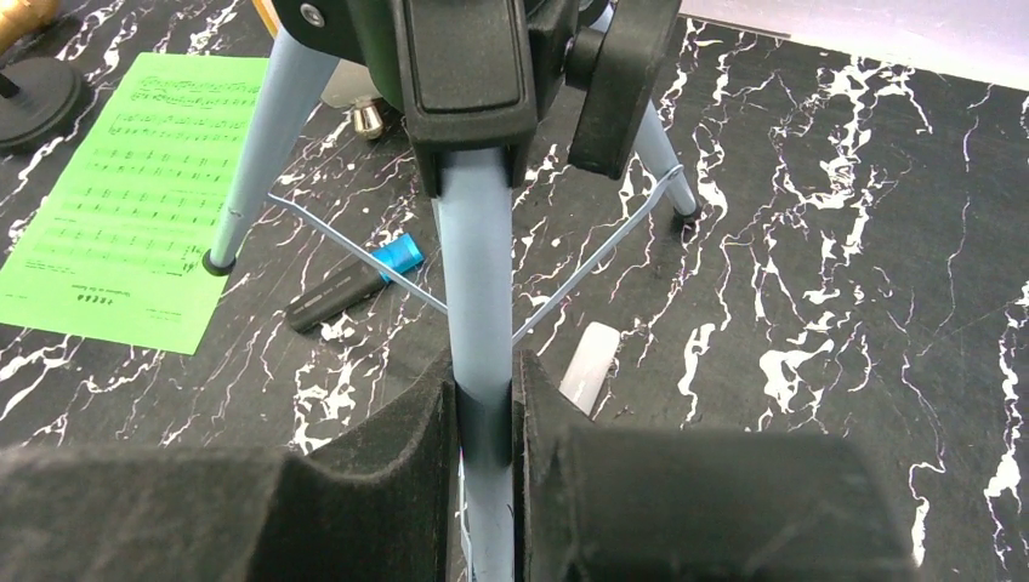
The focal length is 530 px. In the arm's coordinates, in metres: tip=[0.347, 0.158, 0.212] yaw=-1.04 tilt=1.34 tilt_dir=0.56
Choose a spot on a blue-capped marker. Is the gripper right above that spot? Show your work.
Blue-capped marker: pixel (358, 279)
Going straight down, the gripper lands at: (487, 358)
Offset right in the image ≈ -0.127 m
Offset up in the image ≈ 0.130 m
Image right, in the arm's axes = (cos(yaw), sin(yaw)) = (cos(-1.04), sin(-1.04)) = (0.506, -0.862)
Image up, in the arm's axes = (-sin(yaw), cos(yaw)) = (0.862, 0.506)
Move = offset right × image right + offset up × image up = -0.127 × (0.506, -0.862) + 0.130 × (0.862, 0.506) = (0.048, 0.175) m
Goal = tip + move = (0.347, 0.158) + (0.048, 0.175) = (0.395, 0.333) m
Length of the move = √(0.048² + 0.175²) = 0.181 m
Lined up (within 0.02 m)? 0.181 ≥ 0.02, so no
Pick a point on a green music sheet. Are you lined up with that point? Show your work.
Green music sheet: pixel (104, 279)
Going straight down, the gripper lands at: (487, 358)
Offset right in the image ≈ -0.350 m
Offset up in the image ≈ 0.154 m
Image right, in the arm's axes = (cos(yaw), sin(yaw)) = (cos(-1.04), sin(-1.04)) = (0.506, -0.862)
Image up, in the arm's axes = (-sin(yaw), cos(yaw)) = (0.862, 0.506)
Move = offset right × image right + offset up × image up = -0.350 × (0.506, -0.862) + 0.154 × (0.862, 0.506) = (-0.044, 0.380) m
Goal = tip + move = (0.347, 0.158) + (-0.044, 0.380) = (0.303, 0.538) m
Length of the move = √((-0.044)² + 0.380²) = 0.383 m
Lined up (within 0.02 m)? 0.383 ≥ 0.02, so no
